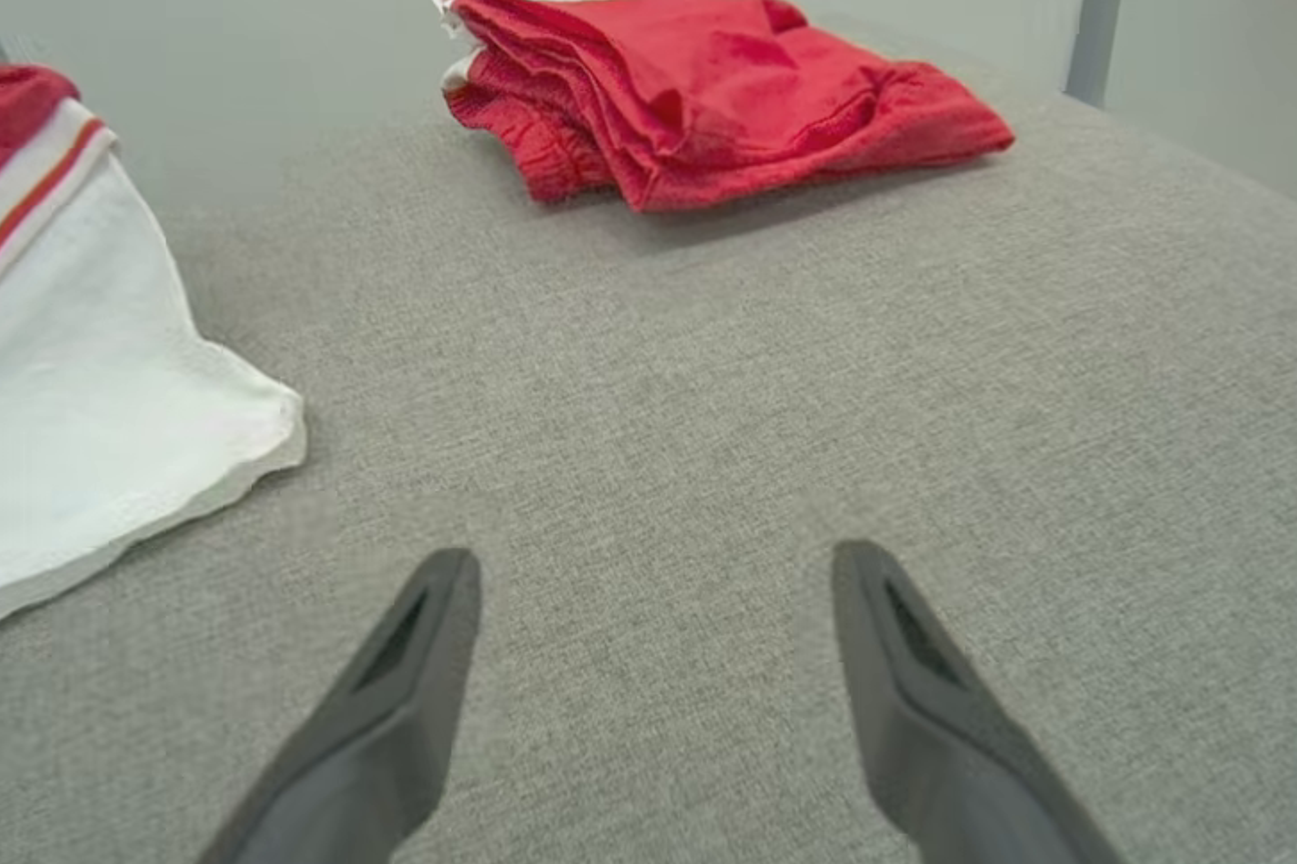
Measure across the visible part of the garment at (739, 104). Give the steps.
Physical span ≈ 21.1 cm
Edges: (445, 84), (1002, 122)
Apparent span = √((1002 − 445)² + (122 − 84)²) = 558 px
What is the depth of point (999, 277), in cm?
26.6
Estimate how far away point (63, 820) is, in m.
0.177
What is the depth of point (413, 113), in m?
0.416
